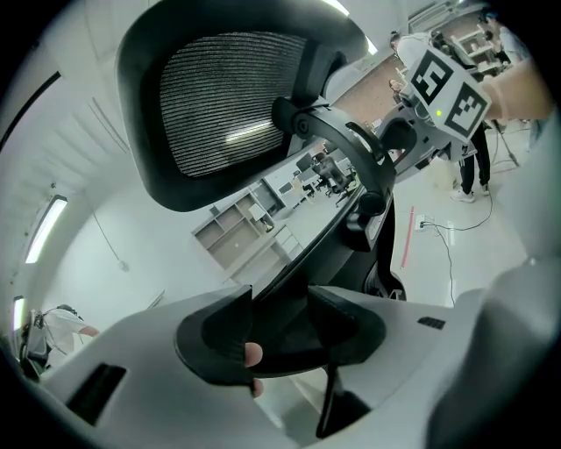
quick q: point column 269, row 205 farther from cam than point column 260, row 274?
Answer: yes
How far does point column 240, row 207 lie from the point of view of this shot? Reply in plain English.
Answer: I'd estimate 1.65 metres.
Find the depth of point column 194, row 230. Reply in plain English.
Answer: Roughly 1.37 metres from the viewpoint.
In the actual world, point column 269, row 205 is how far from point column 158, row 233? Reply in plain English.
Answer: Close to 4.07 metres.
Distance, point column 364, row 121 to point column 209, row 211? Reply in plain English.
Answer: That's roughly 5.68 metres.
